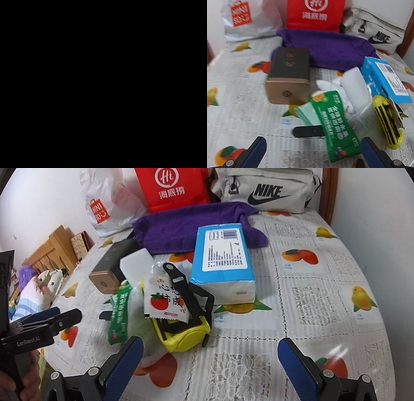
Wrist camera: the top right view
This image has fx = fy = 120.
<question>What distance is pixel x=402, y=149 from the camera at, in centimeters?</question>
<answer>approx. 17.8 cm</answer>
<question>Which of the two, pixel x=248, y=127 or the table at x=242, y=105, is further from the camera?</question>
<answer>the table at x=242, y=105</answer>
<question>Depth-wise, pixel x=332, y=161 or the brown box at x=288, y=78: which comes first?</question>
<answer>pixel x=332, y=161</answer>
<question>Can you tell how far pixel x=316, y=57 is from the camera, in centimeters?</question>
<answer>approx. 30.1 cm</answer>
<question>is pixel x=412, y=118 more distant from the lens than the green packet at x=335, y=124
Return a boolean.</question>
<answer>true</answer>
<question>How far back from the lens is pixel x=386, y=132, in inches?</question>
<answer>approx. 6.5 in</answer>
